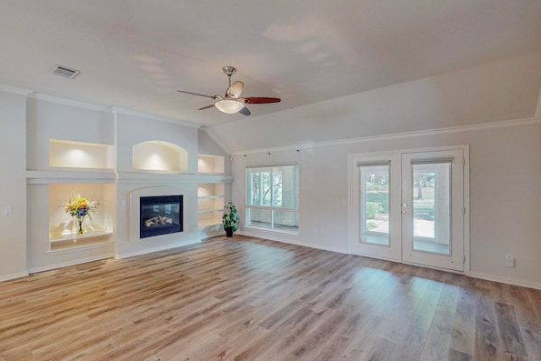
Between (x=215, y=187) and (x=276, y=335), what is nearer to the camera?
(x=276, y=335)

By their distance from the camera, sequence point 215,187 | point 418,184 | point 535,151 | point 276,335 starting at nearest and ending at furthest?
point 276,335 < point 535,151 < point 418,184 < point 215,187

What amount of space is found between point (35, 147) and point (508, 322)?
7.48 m

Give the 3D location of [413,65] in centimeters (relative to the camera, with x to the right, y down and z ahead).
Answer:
(183, -148, 330)

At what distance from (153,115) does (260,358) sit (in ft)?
17.6

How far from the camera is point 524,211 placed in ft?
12.8

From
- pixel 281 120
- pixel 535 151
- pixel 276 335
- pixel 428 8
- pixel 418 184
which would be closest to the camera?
pixel 428 8

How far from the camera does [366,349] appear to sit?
2.46 meters

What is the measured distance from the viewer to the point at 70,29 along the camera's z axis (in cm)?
264

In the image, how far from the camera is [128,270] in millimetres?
4714

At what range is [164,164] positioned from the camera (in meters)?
6.92

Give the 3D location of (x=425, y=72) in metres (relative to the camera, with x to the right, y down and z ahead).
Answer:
(2.12, -1.48, 3.52)

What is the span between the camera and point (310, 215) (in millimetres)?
6337

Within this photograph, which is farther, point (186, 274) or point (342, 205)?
point (342, 205)

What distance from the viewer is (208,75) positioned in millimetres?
3641

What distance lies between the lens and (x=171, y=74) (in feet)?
12.0

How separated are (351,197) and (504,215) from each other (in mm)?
2514

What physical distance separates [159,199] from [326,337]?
4.90 m

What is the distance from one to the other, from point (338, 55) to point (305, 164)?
3.53m

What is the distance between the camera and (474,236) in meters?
4.30

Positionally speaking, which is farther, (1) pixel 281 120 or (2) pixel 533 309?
(1) pixel 281 120

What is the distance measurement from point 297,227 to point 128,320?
176 inches

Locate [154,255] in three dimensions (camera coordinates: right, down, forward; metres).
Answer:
(-2.55, 1.64, 5.69)
